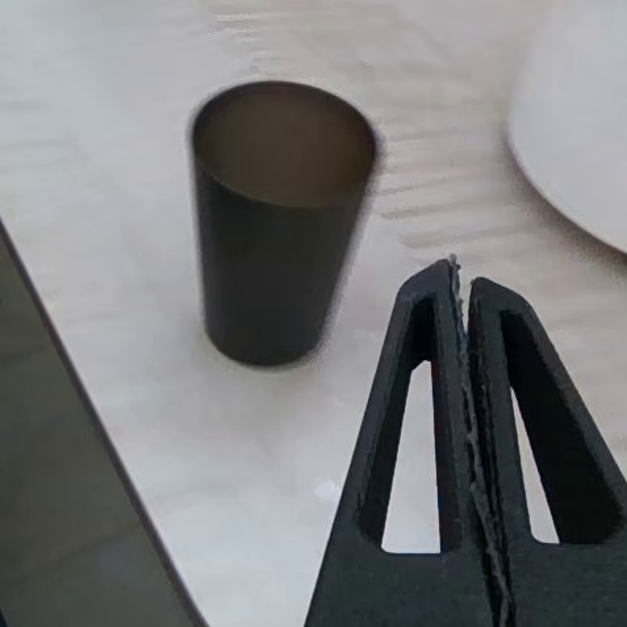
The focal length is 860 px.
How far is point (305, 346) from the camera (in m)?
0.415
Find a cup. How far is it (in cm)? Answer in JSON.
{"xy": [280, 221], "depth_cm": 33.2}
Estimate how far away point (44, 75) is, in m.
0.546
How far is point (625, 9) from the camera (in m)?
0.422
